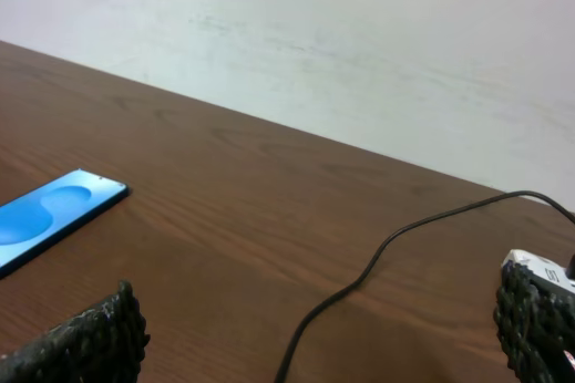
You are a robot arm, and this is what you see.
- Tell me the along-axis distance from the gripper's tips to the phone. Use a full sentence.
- The phone lies ahead of the gripper tips, along the gripper axis, by 8 inches.
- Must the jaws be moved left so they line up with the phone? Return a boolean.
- True
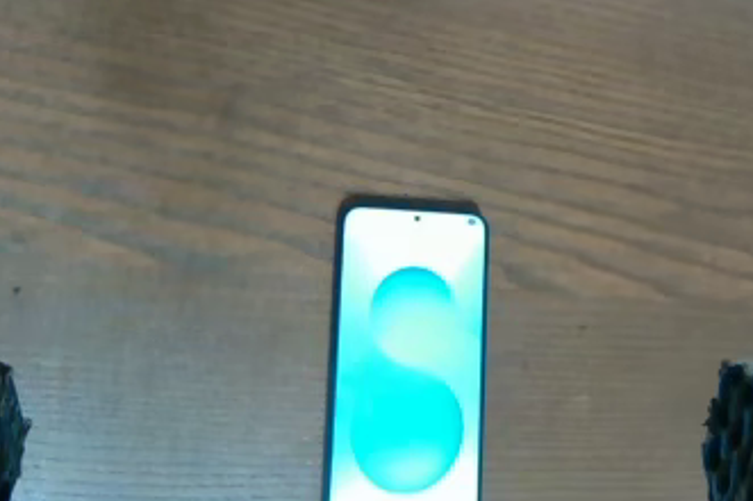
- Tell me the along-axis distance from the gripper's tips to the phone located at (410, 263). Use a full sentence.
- The phone lies ahead of the gripper tips, along the gripper axis, by 9 inches.
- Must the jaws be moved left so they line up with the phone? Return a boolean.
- False
